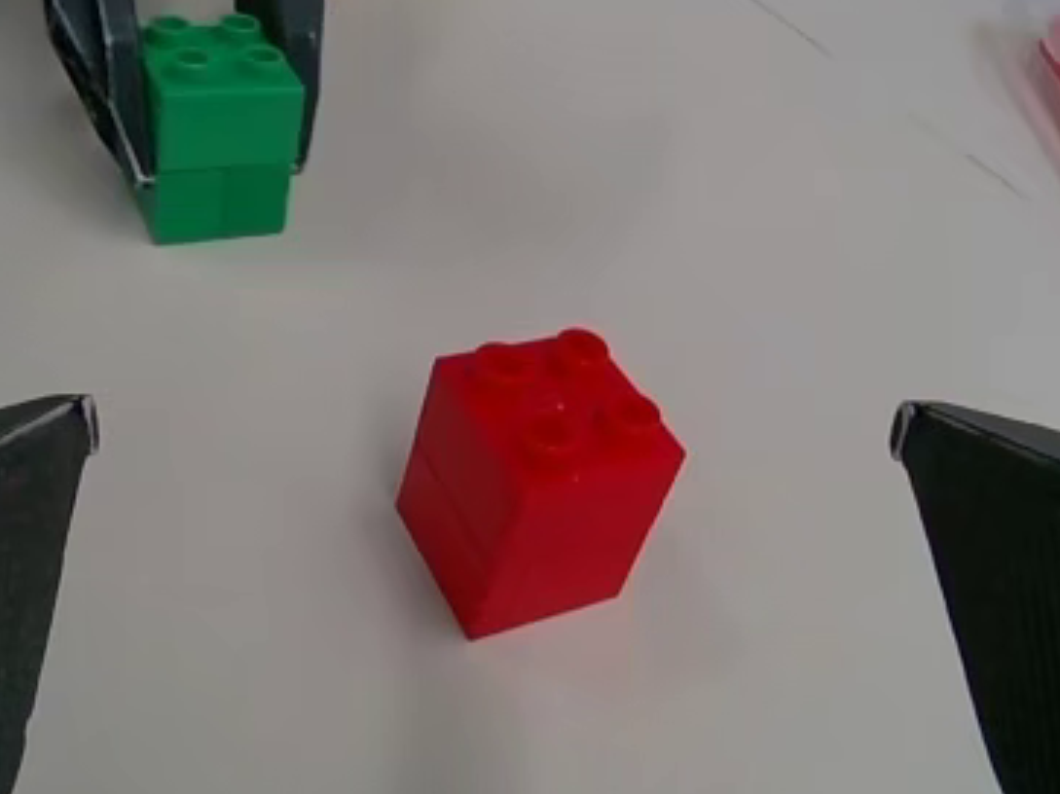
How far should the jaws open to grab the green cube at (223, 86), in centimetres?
3.0 cm.

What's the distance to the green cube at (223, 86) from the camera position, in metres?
0.230 m.

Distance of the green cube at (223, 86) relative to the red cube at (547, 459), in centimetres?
10.7 cm.

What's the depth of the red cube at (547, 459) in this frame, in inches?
6.8 in.

